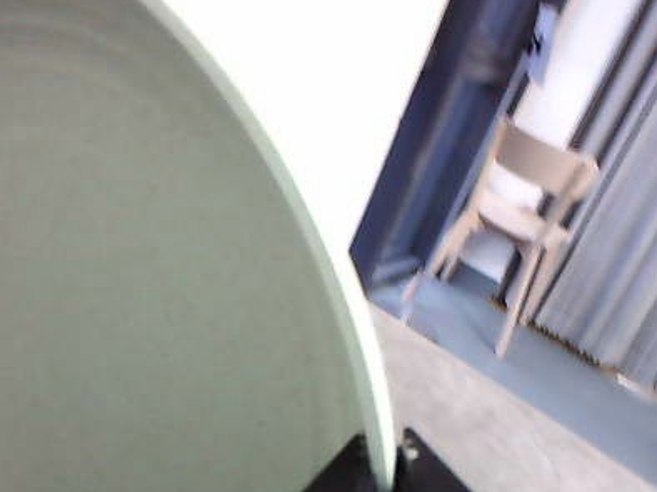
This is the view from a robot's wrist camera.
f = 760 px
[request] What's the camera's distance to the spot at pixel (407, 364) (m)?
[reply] approximately 0.812 m
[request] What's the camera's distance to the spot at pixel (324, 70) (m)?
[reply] approximately 1.262 m
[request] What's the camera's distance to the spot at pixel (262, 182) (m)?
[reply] approximately 0.138 m
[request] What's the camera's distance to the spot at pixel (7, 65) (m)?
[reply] approximately 0.157 m
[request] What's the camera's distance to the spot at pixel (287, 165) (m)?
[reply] approximately 0.108 m
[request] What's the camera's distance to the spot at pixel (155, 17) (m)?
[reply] approximately 0.122 m
